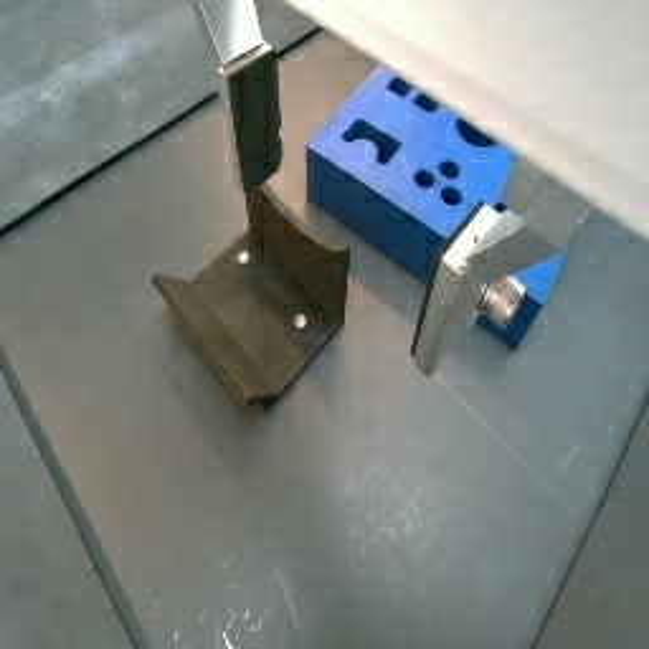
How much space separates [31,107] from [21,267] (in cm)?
12.6

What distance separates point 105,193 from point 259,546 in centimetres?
32.2

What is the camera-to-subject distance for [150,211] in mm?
405

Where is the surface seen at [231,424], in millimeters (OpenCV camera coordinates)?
(-66, 58, 306)

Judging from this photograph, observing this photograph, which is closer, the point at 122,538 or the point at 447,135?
the point at 122,538

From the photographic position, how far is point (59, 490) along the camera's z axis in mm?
284

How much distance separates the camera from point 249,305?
0.346m

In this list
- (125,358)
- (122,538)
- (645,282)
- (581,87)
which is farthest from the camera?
(645,282)

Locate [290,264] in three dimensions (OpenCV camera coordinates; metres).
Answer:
(-0.024, -0.039, 0.351)

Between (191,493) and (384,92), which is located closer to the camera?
(191,493)

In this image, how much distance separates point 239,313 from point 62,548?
0.176 metres

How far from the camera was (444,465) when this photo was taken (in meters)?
0.293

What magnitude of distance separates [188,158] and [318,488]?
31.0 cm

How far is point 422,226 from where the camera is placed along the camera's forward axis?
1.090 feet

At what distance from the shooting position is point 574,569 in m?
0.255

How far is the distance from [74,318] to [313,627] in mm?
278

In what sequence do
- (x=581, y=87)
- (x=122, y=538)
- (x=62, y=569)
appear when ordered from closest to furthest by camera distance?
(x=581, y=87) < (x=62, y=569) < (x=122, y=538)

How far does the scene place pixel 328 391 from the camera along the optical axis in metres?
0.319

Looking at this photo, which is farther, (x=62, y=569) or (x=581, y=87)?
(x=62, y=569)

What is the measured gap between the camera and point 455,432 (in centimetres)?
30.5

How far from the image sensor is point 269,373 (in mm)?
318

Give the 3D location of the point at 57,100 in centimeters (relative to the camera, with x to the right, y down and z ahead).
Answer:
(-27.0, -17.5, 40.7)

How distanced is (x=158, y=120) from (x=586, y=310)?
46.9 centimetres
